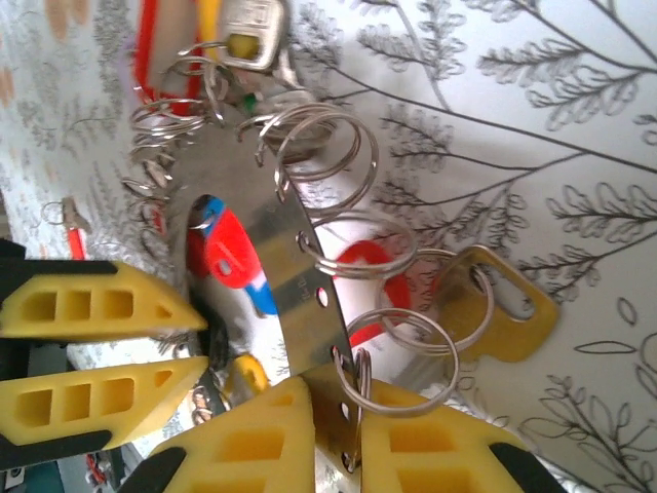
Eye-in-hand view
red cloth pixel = not in the image
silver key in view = yep
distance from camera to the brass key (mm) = 84
